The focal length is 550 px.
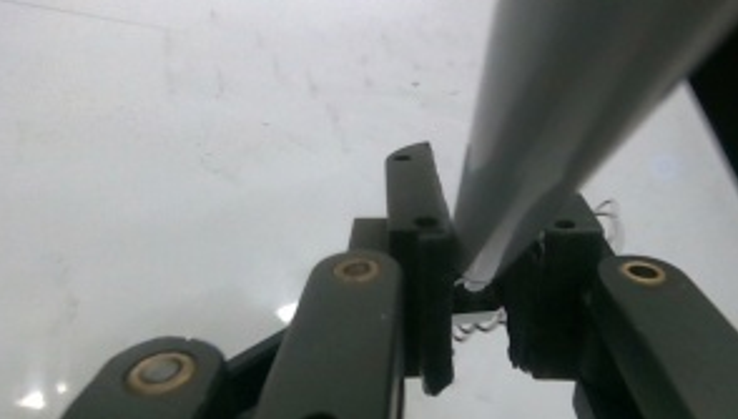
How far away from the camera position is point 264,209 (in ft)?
0.474

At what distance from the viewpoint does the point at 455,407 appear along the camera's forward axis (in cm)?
14.7

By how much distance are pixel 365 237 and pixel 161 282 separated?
0.056 metres

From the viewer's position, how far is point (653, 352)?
0.195ft

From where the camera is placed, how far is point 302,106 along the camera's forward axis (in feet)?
0.537

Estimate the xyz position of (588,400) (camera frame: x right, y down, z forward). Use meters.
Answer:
(0.033, 0.029, 0.078)

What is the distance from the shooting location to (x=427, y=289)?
8.5 cm

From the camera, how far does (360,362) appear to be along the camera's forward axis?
0.200 ft

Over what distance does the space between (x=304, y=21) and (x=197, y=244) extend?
0.084m

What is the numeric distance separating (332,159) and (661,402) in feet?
0.388

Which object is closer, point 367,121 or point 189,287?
point 189,287

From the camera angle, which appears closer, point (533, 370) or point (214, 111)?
point (533, 370)

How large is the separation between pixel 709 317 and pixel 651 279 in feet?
0.034

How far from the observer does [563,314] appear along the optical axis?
3.35 inches

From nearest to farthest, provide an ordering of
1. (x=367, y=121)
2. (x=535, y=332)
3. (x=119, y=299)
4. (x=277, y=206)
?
(x=535, y=332)
(x=119, y=299)
(x=277, y=206)
(x=367, y=121)

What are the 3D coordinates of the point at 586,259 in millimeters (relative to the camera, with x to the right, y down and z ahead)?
(34, 8, 82)

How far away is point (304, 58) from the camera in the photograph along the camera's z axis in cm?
17.1
